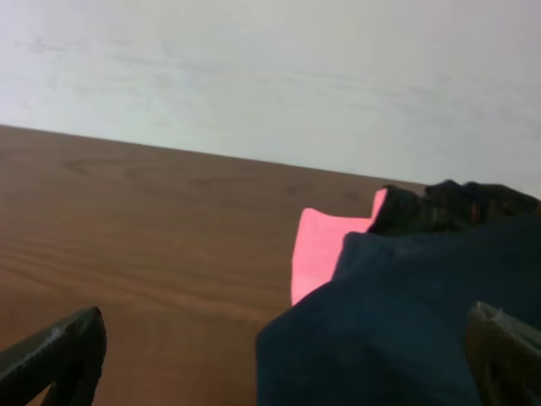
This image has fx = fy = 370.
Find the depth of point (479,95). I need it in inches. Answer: 20.7
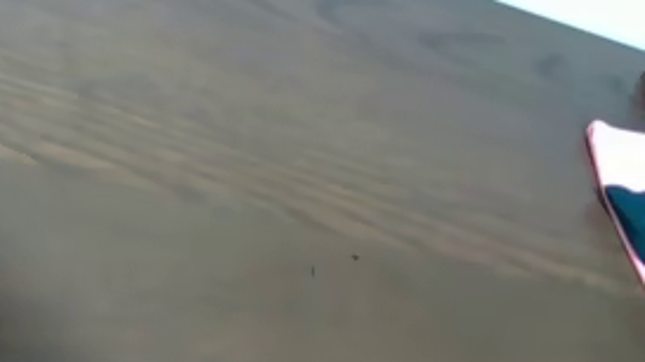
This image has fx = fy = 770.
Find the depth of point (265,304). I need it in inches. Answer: 18.4
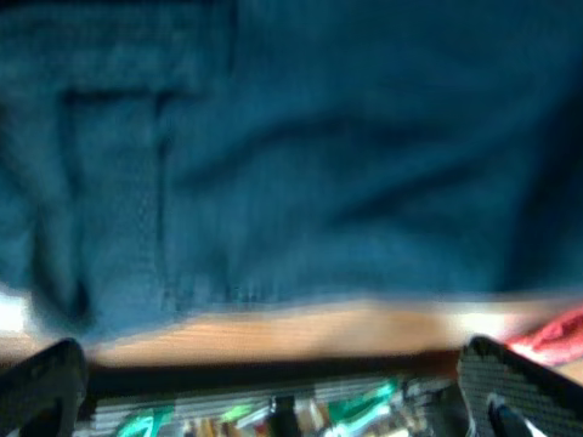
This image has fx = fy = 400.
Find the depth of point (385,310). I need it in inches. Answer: 9.5
